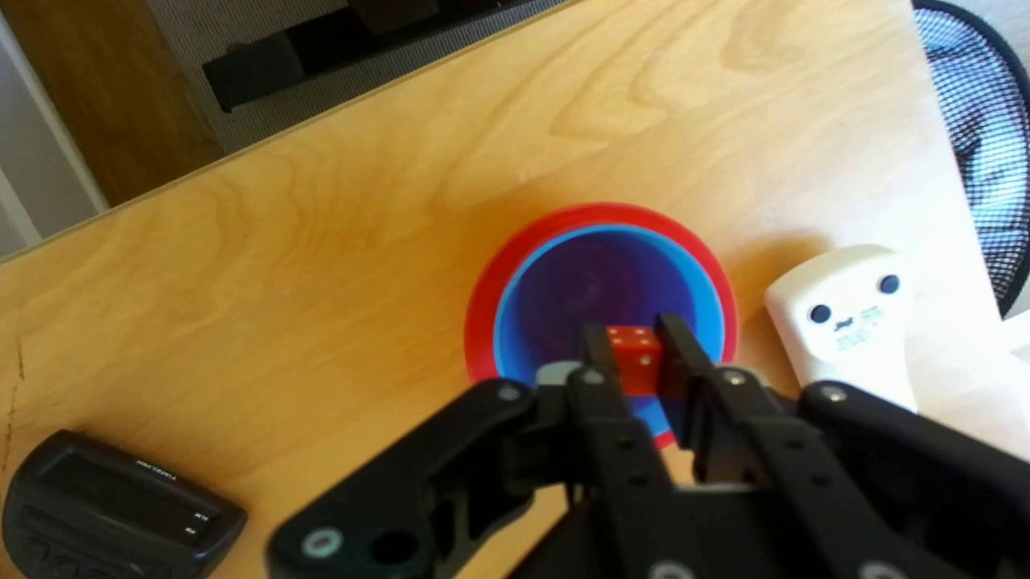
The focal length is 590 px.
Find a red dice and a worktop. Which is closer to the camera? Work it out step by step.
Red dice: pixel (636, 357), depth ≈ 15.9 cm
Worktop: pixel (363, 241), depth ≈ 28.9 cm
Compare the depths: 15.9 < 28.9
Answer: red dice
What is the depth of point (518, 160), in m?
0.285
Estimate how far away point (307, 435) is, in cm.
30.7
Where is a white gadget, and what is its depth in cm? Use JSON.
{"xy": [845, 326], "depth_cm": 26.5}
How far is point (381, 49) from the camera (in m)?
0.931
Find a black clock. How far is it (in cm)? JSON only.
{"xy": [125, 511], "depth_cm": 27.6}
